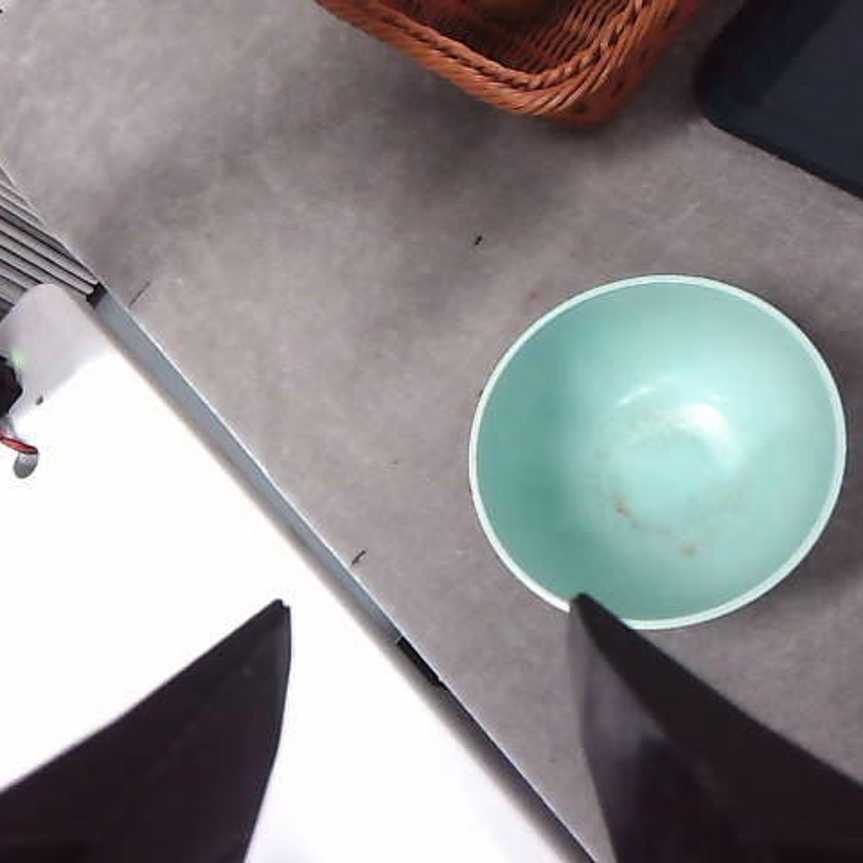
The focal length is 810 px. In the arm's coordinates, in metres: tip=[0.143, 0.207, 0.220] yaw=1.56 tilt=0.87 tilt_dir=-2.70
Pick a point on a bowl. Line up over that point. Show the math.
Bowl: pixel (657, 457)
Spot straight below the gripper: (684, 706)
Gap right in the picture ≈ 0.001 m
Gap up in the picture ≈ 0.091 m
Picture right, in the arm's axes = (cos(yaw), sin(yaw)) = (cos(1.56), sin(1.56)) = (0.011, 1.000)
Picture up, in the arm's axes = (-sin(yaw), cos(yaw)) = (-1.000, 0.011)
Move = gap right × picture right + gap up × picture up = 0.001 × (0.011, 1.000) + 0.091 × (-1.000, 0.011) = (-0.091, 0.002) m
New position = tip + move = (0.143, 0.207) + (-0.091, 0.002) = (0.052, 0.209) m
Length of the move = √((-0.091)² + 0.002²) = 0.091 m
Lined up already (within 0.02 m)? 0.091 ≥ 0.02, so no
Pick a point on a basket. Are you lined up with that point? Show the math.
Basket: pixel (601, 54)
Spot straight below the gripper: (684, 706)
Gap right in the picture ≈ 0.009 m, ignoring height (the point only appears left of the landing spot because of the viewpoint)
Gap up in the picture ≈ 0.230 m
Picture right, in the arm's axes = (cos(yaw), sin(yaw)) = (cos(1.56), sin(1.56)) = (0.011, 1.000)
Picture up, in the arm's axes = (-sin(yaw), cos(yaw)) = (-1.000, 0.011)
Move = gap right × picture right + gap up × picture up = 0.009 × (0.011, 1.000) + 0.230 × (-1.000, 0.011) = (-0.230, 0.012) m
New position = tip + move = (0.143, 0.207) + (-0.230, 0.012) = (-0.087, 0.219) m
Length of the move = √((-0.230)² + 0.012²) = 0.230 m
Lined up (within 0.02 m)? 0.230 ≥ 0.02, so no
